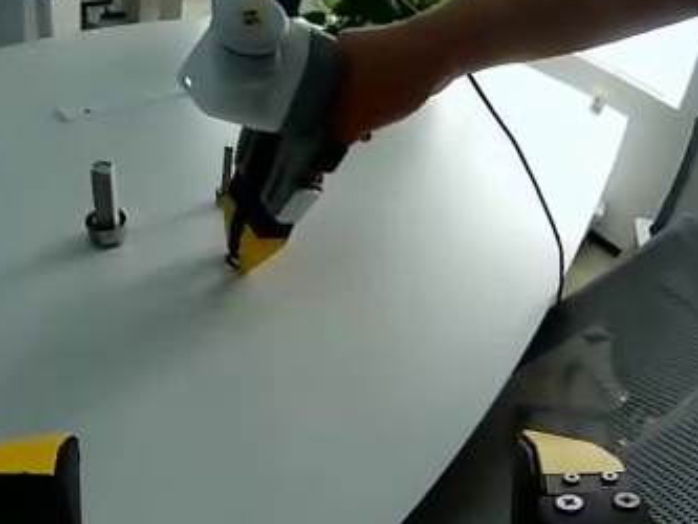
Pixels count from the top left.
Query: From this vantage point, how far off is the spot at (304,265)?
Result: 14.5 inches, roughly.
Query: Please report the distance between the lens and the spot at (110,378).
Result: Close to 9.4 inches.
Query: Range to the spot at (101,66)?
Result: Approximately 27.0 inches.
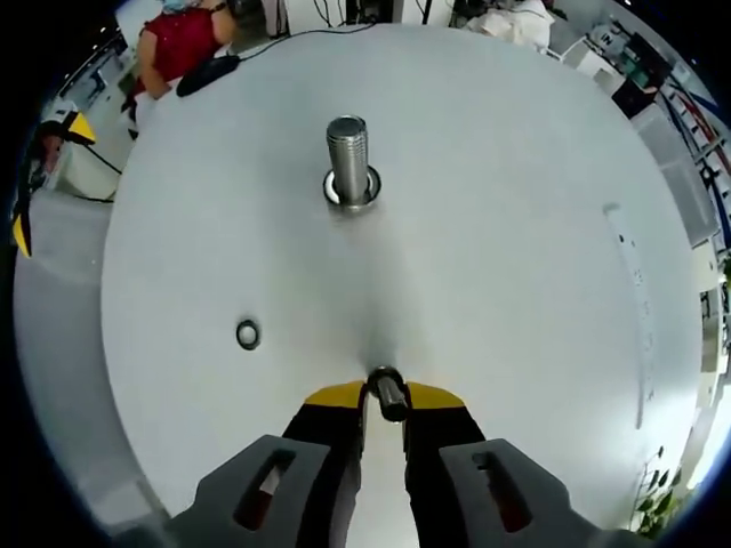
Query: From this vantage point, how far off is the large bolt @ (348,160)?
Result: 4.2 inches, roughly.
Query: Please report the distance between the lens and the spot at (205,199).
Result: Close to 6.3 inches.
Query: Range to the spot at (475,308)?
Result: Approximately 5.8 inches.
